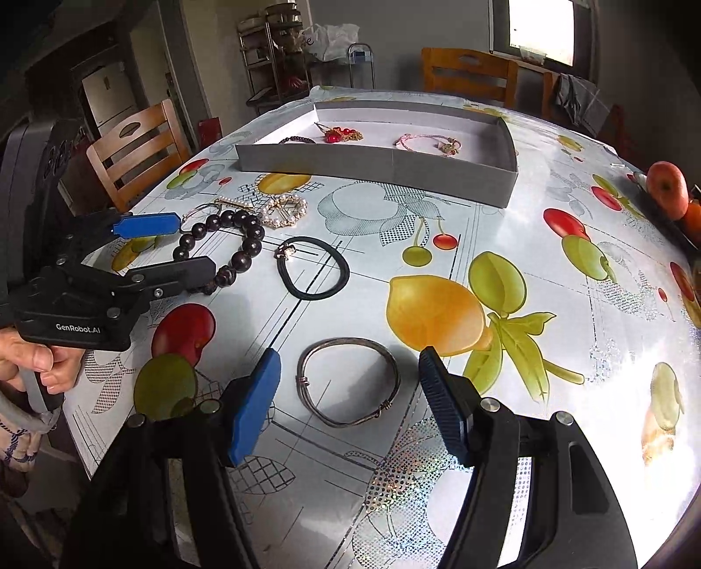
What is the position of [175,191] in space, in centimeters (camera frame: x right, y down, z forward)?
(-23.4, -13.0, 29.7)

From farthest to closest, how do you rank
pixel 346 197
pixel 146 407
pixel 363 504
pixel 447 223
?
pixel 346 197, pixel 447 223, pixel 146 407, pixel 363 504

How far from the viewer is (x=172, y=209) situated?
0.263 metres

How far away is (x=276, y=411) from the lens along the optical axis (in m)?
0.116

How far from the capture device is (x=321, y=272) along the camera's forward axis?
0.561ft

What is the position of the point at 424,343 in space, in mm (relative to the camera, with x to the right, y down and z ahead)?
(40, 29, 132)

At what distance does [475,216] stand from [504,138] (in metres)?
0.152

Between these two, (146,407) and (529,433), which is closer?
(529,433)

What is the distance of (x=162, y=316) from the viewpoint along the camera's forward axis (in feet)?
0.529

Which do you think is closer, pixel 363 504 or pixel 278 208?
pixel 363 504

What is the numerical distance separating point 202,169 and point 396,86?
1.207m

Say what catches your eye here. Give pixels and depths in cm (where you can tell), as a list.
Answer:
- bead bracelet (252, 245)
- black hair tie (346, 271)
- silver bangle (350, 341)
- grey tray (372, 164): 21.9 cm

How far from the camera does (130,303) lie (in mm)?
95

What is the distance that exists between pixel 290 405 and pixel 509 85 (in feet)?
4.176

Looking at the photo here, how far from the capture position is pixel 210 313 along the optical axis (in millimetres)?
158

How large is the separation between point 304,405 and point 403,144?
0.917 ft

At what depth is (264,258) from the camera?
18.6 centimetres

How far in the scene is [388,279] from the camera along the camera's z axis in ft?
0.530
